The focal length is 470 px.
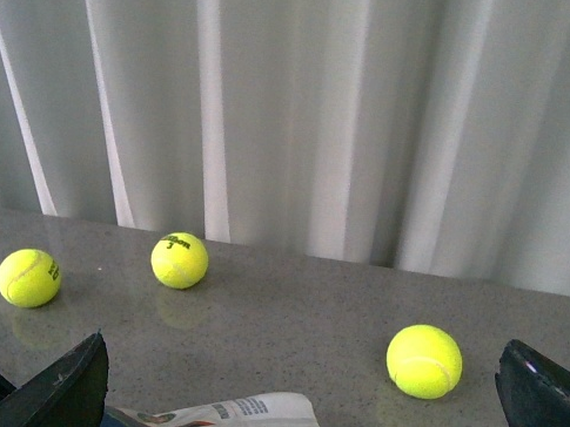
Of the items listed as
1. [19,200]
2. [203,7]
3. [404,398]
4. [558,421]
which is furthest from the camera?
[19,200]

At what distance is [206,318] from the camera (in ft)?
1.754

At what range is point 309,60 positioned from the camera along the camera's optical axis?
0.576m

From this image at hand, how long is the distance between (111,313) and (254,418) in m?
0.300

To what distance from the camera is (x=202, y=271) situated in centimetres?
57.9

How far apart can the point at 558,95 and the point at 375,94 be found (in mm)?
197

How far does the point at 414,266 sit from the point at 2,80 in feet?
2.077

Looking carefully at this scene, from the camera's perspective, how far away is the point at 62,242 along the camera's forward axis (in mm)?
670

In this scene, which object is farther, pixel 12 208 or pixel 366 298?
pixel 12 208

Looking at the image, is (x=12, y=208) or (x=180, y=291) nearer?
(x=180, y=291)

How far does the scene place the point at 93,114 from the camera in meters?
0.658

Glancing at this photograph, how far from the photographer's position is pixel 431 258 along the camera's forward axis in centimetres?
63.2

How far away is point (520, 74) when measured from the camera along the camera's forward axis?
521 mm

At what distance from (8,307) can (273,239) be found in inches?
14.40

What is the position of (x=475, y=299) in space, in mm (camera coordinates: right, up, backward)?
(240, -110, -598)

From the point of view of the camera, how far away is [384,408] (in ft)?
1.415

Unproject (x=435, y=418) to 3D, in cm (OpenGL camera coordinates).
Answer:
(13.8, -18.9, -42.5)

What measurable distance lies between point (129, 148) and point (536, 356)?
0.629m

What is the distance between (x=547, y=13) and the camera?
0.495m

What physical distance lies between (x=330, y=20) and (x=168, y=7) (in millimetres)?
199

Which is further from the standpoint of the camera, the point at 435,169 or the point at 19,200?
the point at 19,200

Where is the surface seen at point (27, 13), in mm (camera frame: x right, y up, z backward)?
(-326, 254, -587)

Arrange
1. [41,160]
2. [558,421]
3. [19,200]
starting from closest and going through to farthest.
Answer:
1. [558,421]
2. [41,160]
3. [19,200]
